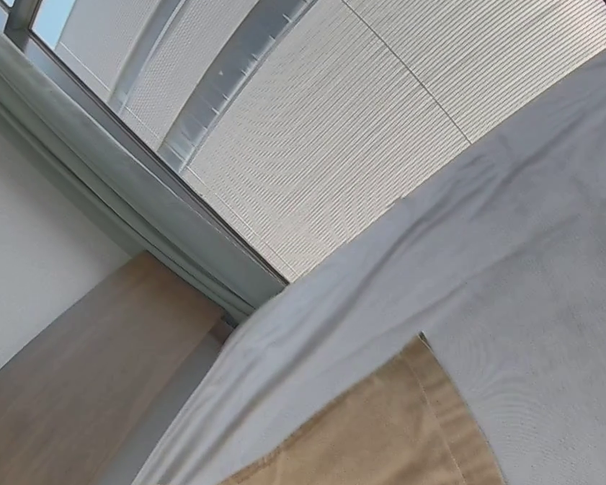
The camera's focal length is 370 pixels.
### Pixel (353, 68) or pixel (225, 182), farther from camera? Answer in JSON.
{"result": "pixel (225, 182)"}

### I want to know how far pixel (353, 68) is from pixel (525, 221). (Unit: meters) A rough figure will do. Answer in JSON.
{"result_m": 0.86}

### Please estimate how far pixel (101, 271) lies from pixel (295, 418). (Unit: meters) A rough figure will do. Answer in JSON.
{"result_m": 1.20}

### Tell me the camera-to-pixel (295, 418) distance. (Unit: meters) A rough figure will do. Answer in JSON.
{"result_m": 0.39}

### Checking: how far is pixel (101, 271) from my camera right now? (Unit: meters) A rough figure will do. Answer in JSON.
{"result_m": 1.33}

